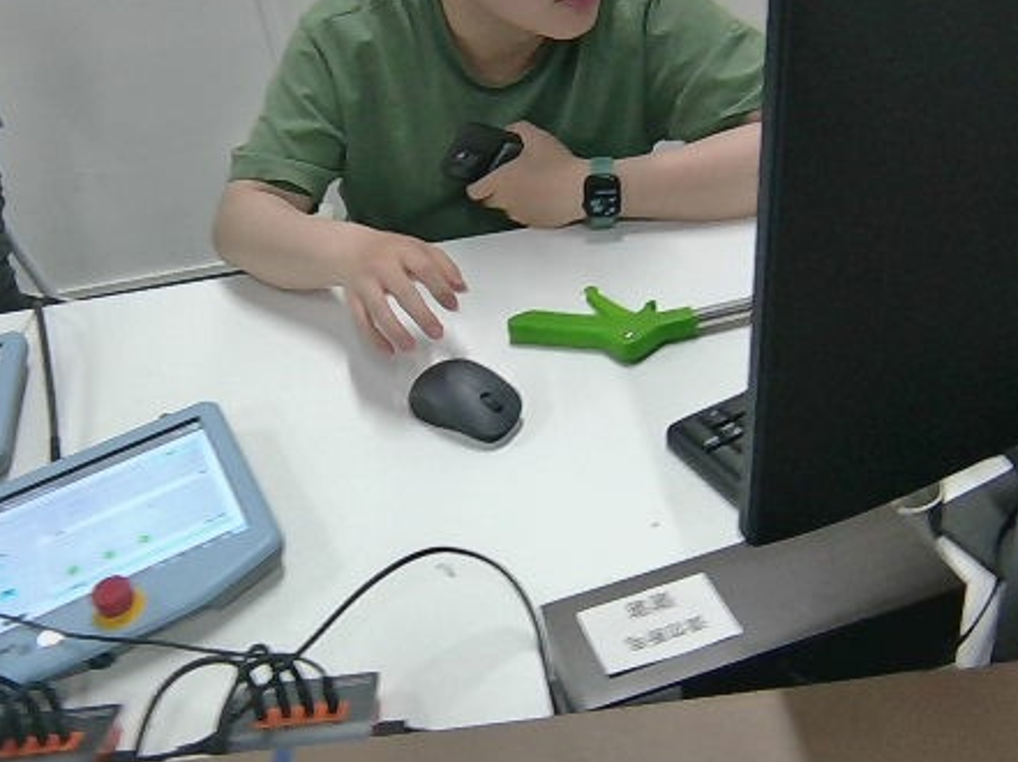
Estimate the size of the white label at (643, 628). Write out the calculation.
Actual size ≈ 7.9 cm
Edge pixels: (591, 645), (723, 604)
Size in the image = √((723 − 591)² + (645 − 604)²) = 138 px
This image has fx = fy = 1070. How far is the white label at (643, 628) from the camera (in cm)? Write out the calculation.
Depth = focal length × actual size / size in the image = 1070 × 7.9 / 138 = 61.3 cm
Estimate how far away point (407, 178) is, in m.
1.135
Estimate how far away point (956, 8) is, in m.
0.397
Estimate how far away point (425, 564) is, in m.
0.772
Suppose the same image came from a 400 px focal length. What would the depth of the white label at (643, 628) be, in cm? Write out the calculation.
Depth = focal length × actual size / size in the image = 400 × 7.9 / 138 = 22.9 cm
